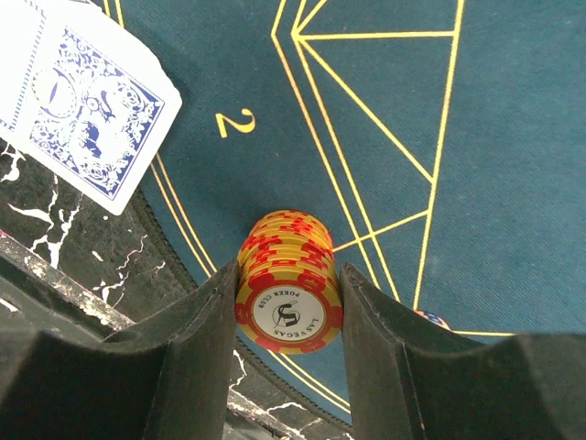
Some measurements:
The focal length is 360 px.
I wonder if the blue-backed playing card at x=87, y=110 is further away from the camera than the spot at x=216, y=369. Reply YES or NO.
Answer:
YES
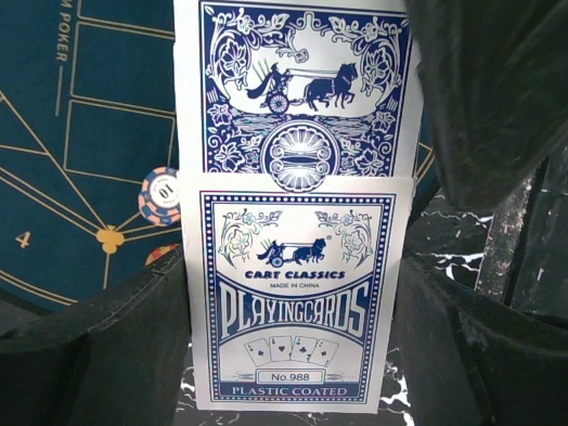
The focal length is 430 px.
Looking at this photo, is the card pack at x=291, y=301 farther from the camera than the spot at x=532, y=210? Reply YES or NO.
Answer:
NO
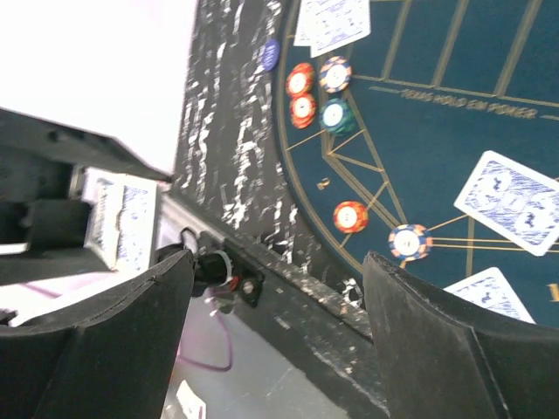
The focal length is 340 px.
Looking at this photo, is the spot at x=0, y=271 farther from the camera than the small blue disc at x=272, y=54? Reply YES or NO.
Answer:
NO
